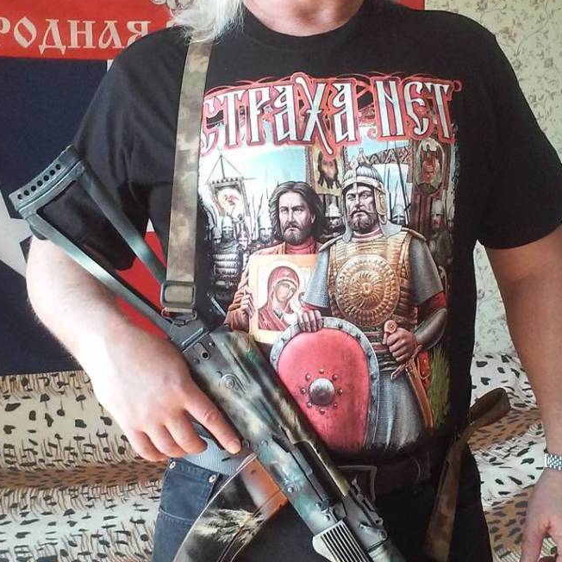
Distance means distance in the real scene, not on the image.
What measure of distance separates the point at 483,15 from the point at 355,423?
206cm

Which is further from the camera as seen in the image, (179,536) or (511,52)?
(511,52)

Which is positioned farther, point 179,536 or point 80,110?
point 80,110

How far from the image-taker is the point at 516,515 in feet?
5.54

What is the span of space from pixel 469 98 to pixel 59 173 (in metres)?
0.37

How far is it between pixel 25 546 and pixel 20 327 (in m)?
0.78

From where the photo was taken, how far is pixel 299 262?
2.24ft

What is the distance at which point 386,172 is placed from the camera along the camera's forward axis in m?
0.70

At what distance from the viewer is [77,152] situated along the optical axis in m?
0.72

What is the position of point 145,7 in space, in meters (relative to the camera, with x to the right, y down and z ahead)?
(-0.39, -0.79, 2.32)

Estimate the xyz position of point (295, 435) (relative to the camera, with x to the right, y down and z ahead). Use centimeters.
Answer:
(1, 13, 67)

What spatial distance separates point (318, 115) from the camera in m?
0.69

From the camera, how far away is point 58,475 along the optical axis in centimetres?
205

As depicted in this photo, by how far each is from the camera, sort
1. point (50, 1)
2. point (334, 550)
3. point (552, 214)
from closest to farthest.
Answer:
point (334, 550) → point (552, 214) → point (50, 1)

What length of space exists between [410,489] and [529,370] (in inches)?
8.3

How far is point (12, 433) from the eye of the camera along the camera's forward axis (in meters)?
2.14

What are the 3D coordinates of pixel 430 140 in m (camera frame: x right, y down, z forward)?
(0.13, -0.12, 0.70)

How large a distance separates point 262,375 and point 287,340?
0.13 ft

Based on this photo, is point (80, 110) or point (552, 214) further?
point (80, 110)

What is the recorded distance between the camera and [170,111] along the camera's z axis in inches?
28.0

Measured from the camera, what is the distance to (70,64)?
228 cm

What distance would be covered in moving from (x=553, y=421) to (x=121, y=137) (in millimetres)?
503

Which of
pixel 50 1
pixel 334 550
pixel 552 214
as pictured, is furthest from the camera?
pixel 50 1
